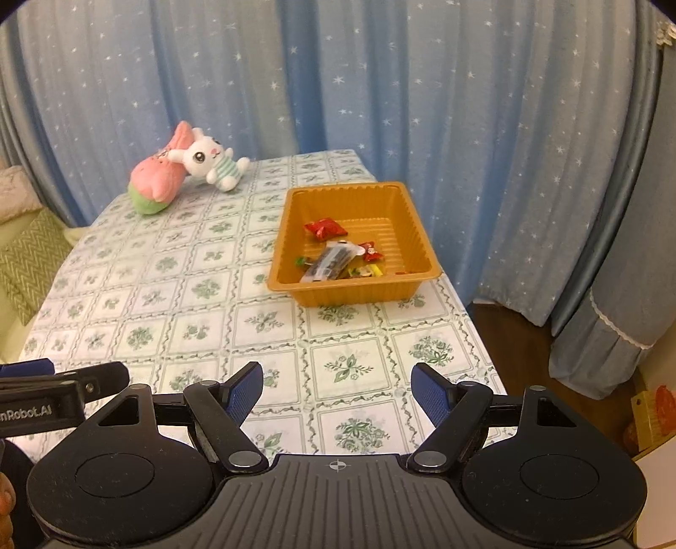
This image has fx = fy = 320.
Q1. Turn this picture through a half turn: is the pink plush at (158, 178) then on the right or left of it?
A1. right

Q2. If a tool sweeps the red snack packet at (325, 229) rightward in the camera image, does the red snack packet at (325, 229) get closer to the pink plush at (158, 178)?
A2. no

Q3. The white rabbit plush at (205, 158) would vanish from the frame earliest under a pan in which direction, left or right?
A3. right

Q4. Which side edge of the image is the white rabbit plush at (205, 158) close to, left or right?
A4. left

